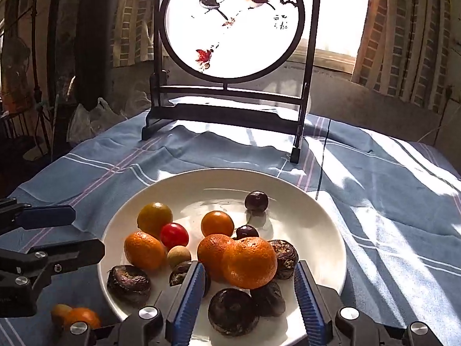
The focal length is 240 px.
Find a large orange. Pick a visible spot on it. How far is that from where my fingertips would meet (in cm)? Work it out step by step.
Where the fingertips would meet: pixel (252, 272), depth ~ 12.9 cm
Large orange: pixel (212, 246), depth ~ 22.1 cm
Forward = object depth - fingertip depth = 22.1 - 12.9 = 9.2 cm
Right of the fingertips ~ -3.6 cm
Down from the fingertips ~ 0.1 cm
Straight-line distance = sqrt(forward**2 + right**2 + down**2) = sqrt(9.2**2 + (-3.6)**2 + 0.1**2) = 9.9 cm
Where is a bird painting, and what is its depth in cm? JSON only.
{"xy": [208, 0], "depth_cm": 36.3}
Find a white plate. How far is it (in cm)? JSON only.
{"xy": [295, 219], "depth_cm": 30.2}
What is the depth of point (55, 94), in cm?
123.9
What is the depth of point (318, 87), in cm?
104.0
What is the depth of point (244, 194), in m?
0.33
